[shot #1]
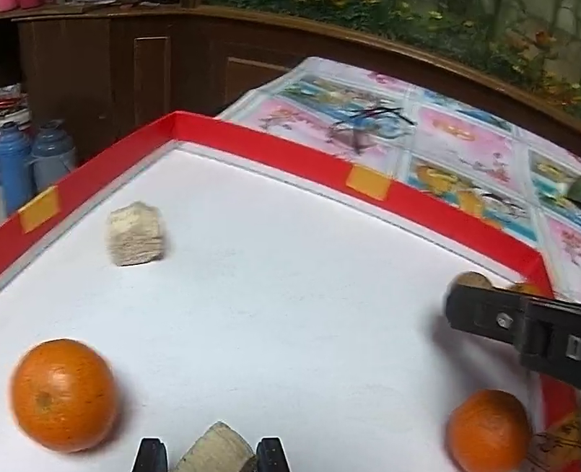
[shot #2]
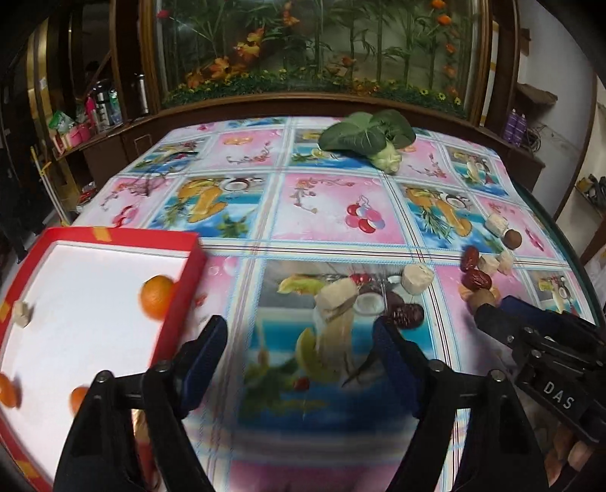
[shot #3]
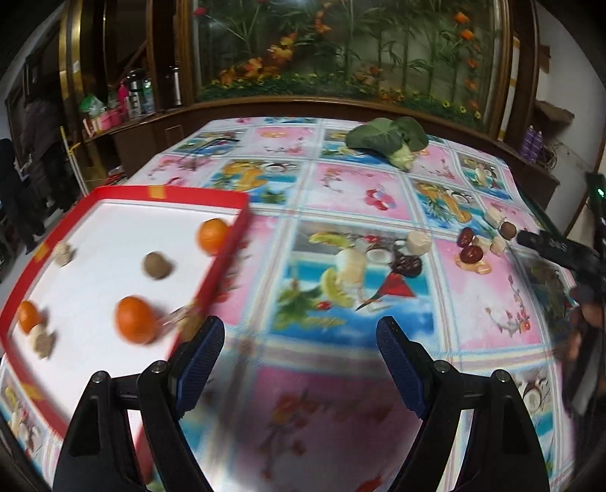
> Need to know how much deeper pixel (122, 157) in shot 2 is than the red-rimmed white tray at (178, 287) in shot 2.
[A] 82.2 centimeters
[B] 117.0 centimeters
A
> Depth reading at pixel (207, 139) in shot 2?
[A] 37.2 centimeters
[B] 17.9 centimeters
A
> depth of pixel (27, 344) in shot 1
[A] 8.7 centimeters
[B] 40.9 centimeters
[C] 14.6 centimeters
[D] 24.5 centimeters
C
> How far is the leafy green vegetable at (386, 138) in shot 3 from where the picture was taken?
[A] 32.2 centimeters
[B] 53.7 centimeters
A
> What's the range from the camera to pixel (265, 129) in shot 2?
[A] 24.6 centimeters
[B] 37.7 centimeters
B
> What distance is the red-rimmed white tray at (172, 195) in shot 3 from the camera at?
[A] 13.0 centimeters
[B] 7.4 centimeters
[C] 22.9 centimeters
C
